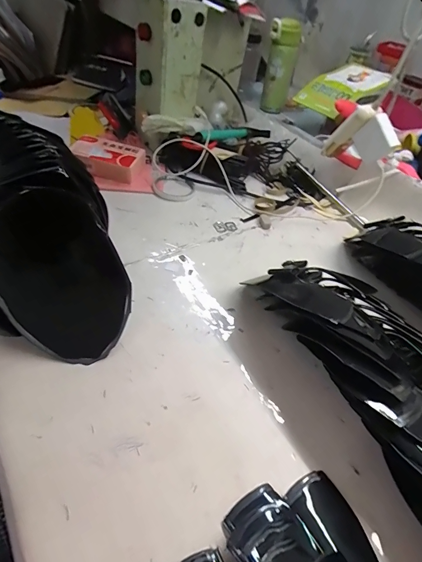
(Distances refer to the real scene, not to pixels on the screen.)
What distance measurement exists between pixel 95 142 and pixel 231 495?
2.213 feet

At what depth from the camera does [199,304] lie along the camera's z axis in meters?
0.49

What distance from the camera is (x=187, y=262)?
55.2cm

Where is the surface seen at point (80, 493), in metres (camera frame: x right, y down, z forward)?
(-0.122, 0.199, 0.315)

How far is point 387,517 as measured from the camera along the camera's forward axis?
328mm

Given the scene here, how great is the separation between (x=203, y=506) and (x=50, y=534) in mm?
135

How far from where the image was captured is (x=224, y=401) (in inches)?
15.63

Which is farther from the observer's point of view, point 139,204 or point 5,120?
point 139,204

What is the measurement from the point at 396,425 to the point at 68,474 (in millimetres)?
309

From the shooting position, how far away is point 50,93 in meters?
0.91

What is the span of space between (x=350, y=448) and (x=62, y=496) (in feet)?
0.97

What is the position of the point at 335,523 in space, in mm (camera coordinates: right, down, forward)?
(116, 227, 316)

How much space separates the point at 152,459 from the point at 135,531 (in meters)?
0.06

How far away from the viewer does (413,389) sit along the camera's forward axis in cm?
33.0

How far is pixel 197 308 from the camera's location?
1.594 feet

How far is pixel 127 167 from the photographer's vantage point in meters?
0.68

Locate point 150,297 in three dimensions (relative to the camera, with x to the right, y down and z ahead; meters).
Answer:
(-0.088, 0.023, 0.492)

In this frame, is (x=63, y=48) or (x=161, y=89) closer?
(x=161, y=89)

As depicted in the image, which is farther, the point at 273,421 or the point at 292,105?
the point at 292,105

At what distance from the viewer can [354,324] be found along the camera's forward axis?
365 mm

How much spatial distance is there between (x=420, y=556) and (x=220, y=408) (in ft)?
0.74

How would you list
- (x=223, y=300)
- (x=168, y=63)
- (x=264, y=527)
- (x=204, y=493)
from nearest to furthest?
1. (x=264, y=527)
2. (x=204, y=493)
3. (x=223, y=300)
4. (x=168, y=63)

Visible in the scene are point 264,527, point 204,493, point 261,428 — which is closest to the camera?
point 264,527
